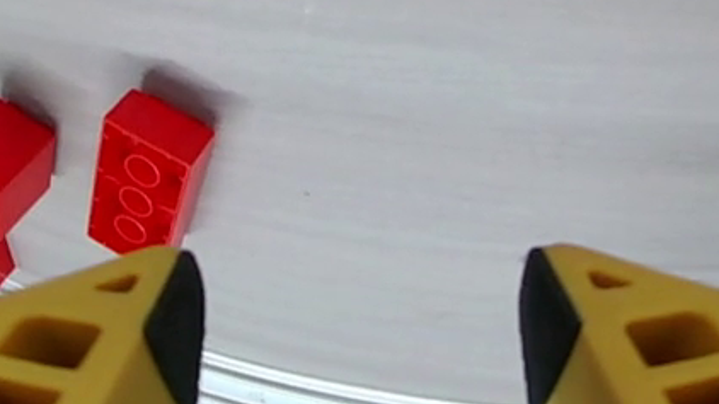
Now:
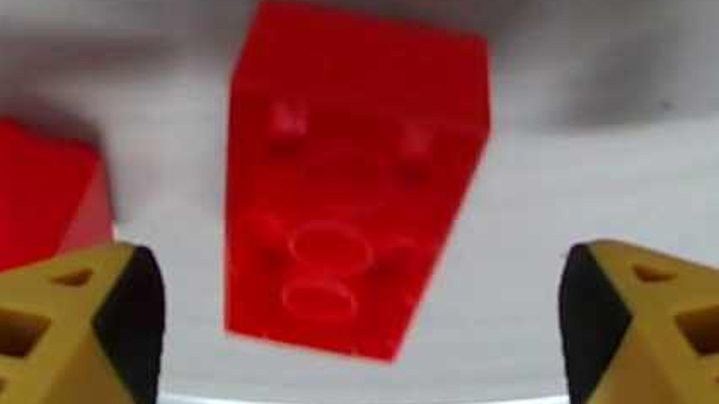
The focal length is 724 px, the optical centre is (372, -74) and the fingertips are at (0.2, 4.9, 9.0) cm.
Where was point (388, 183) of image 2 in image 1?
[157, 176]
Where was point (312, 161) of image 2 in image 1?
[133, 163]
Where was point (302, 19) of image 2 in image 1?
[144, 101]
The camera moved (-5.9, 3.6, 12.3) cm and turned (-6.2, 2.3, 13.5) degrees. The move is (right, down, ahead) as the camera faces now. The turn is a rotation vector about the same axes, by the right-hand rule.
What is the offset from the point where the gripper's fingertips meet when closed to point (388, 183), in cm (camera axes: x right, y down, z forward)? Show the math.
Match in image 1: (157, 176)
Lens distortion: too large to triangulate
Estimated depth ~ 8.7 cm
Right of the camera = (x - centre x) * depth / focal length = (388 - 372) * 8.7 / 724 = 0.2 cm
Down from the camera = (y - centre y) * depth / focal length = (183 - (-74)) * 8.7 / 724 = 3.1 cm
Offset = (right, down, depth) - fingertips = (0.2, 3.1, 8.7) - (0.2, 4.9, 9.0) = (0.0, -1.8, -0.3) cm
If I closed now, would that point be between the fingertips? maybe
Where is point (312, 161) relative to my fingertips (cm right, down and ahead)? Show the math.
Match in image 1: (133, 163)
Lens distortion: too large to triangulate
Estimated depth ~ 8.6 cm
Right of the camera = (x - centre x) * depth / focal length = (312 - 372) * 8.6 / 724 = -0.7 cm
Down from the camera = (y - centre y) * depth / focal length = (161 - (-74)) * 8.6 / 724 = 2.8 cm
Offset = (right, down, depth) - fingertips = (-0.7, 2.8, 8.6) - (0.2, 4.9, 9.0) = (-0.9, -2.1, -0.4) cm
If I closed now, would that point be between the fingertips? no
